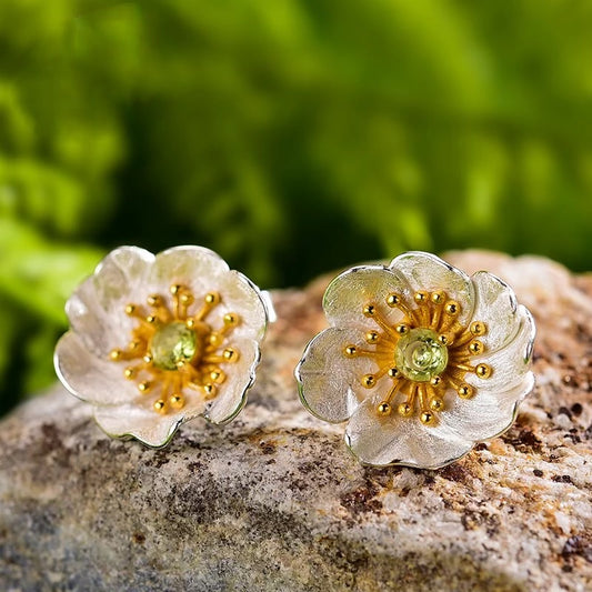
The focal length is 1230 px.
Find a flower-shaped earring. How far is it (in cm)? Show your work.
Location: (418, 361)
Endpoints: (298, 381), (533, 339)
Apparent size = √((533 - 298)² + (381 - 339)²) = 239 px
Actual size ≈ 1.4 cm
Depth = focal length · actual size / apparent size = 1230 · 1.4 / 239 = 7.2 cm
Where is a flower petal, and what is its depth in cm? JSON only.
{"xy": [401, 440], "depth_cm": 7.2}
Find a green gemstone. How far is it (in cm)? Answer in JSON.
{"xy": [420, 355], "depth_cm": 7.2}
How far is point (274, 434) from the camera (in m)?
0.075
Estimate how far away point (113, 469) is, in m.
0.076
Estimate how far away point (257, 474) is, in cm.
7.2
